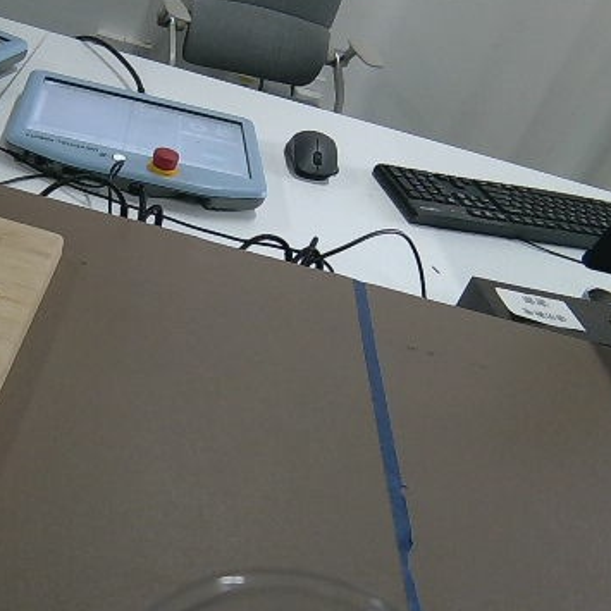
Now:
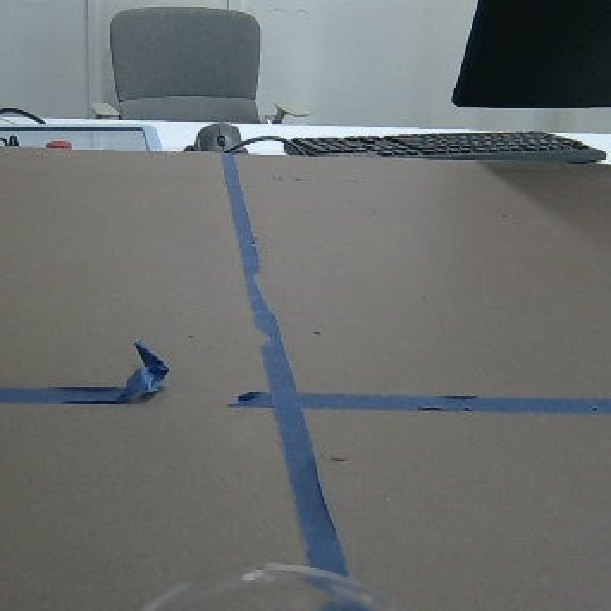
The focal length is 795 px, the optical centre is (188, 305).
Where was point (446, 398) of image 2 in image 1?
out of view
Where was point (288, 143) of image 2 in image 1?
[380, 170]
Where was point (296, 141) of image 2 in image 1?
[388, 170]
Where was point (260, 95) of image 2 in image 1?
[336, 24]
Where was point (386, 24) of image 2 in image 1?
out of view
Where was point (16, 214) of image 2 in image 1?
[172, 378]
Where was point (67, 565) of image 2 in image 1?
out of view
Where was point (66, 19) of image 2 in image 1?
out of view
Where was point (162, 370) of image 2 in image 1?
out of view
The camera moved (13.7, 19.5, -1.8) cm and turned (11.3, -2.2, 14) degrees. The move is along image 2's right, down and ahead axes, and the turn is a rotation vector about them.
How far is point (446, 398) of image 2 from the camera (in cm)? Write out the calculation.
Same point in image 1: out of view, so can't triangulate
Depth by eye ≈ 29.9 cm
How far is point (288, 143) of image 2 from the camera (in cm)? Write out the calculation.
Same point in image 1: (380, 170)
Lens distortion: small
Corrected for the turn = (380, 170) rotated by (-11.3, 2.2, -14) degrees = (389, 280)
Parallax in y = 280 - 143 = 137 px
Pixels from centre = 280 - 305 = -25 px
Depth = (focal length × move down - pixels from centre × move ahead) / parallax = (795 × 19.5 - (-25) × (-1.8)) / 137 = (15502.5 - 45) / 137 = 15457.5 / 137 = 112.8 cm
